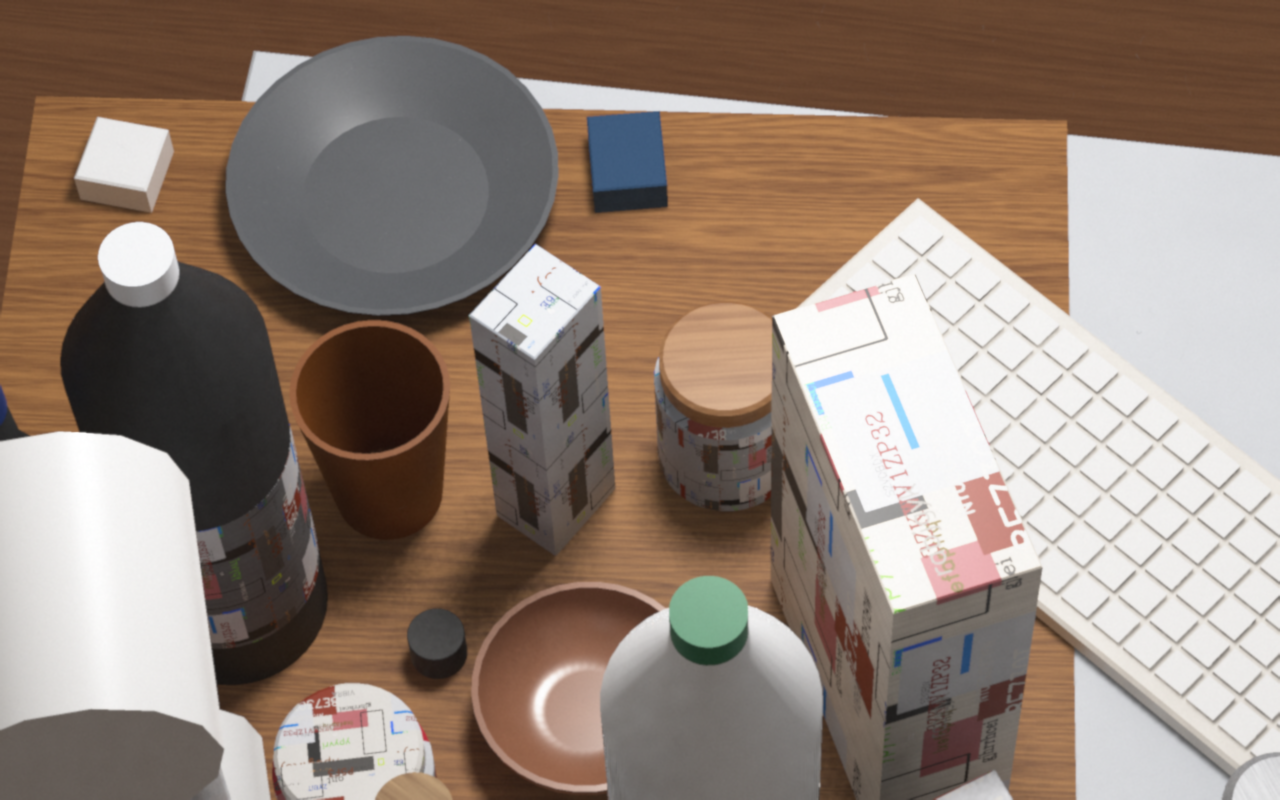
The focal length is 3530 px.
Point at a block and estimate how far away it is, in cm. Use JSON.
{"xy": [627, 162], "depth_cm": 177.3}
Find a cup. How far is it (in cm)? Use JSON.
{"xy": [376, 412], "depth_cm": 169.2}
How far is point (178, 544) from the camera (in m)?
1.23
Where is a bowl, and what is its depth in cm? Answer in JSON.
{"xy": [554, 681], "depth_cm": 165.1}
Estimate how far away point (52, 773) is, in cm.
120.9
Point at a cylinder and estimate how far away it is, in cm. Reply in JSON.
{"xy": [437, 643], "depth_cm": 164.4}
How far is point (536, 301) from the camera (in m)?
1.54
